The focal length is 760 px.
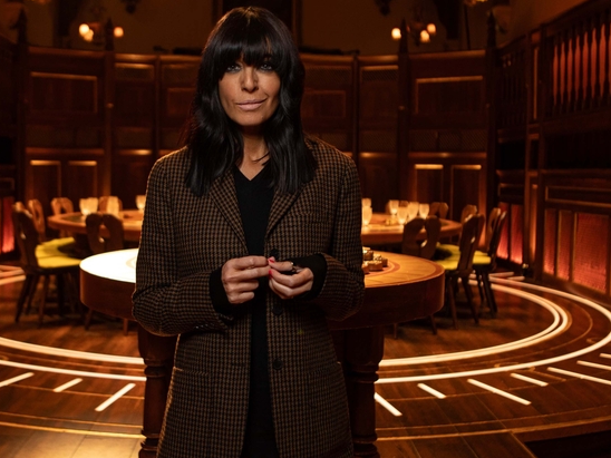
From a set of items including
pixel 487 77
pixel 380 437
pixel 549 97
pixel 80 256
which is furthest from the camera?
pixel 487 77

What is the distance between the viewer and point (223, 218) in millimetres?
1391

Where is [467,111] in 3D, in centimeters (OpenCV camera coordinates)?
(206, -149, 987)

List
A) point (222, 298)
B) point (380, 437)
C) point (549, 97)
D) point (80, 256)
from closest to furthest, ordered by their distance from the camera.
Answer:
point (222, 298) < point (380, 437) < point (80, 256) < point (549, 97)

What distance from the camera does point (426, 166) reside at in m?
10.2

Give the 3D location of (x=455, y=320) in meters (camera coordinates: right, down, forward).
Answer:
(1.14, 0.70, 5.93)

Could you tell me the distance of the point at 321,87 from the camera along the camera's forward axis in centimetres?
1040

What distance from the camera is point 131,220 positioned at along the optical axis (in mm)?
5971

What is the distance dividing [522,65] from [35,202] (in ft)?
18.4

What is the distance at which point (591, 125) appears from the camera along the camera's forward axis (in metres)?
7.15

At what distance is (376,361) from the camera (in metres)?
2.35

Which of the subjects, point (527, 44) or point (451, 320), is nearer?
point (451, 320)

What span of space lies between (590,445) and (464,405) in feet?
1.95

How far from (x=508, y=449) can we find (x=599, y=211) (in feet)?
14.0

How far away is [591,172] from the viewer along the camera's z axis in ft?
23.5

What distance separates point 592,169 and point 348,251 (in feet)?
20.4

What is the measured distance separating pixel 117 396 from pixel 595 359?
9.77ft

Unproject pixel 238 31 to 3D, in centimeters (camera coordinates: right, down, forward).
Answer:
(-12, -36, 136)

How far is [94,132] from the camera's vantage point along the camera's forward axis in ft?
32.7

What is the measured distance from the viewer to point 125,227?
17.5 feet

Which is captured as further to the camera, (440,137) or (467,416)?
(440,137)

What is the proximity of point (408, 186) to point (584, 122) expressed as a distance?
3290mm

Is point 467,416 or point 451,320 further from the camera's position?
point 451,320
